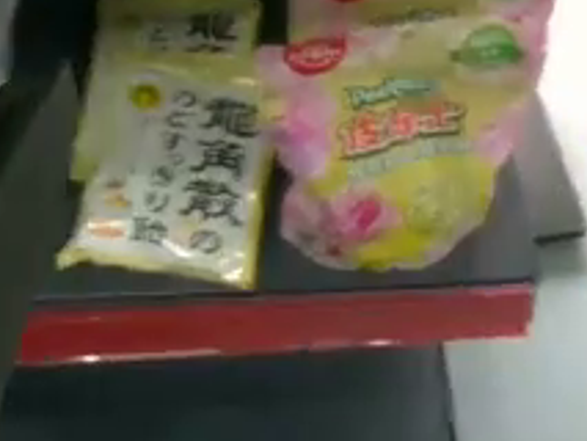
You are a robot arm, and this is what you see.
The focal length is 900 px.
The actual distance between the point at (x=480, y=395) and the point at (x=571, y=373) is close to 14 cm.
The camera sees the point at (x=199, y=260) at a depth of 65 cm.
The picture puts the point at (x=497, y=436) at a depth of 127 cm.
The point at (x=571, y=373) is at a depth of 132 cm.
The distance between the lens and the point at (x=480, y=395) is 130 cm.
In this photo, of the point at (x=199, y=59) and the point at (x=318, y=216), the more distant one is the point at (x=199, y=59).
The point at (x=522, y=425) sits 128 cm from the camera.
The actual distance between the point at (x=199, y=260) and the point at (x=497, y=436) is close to 76 cm.
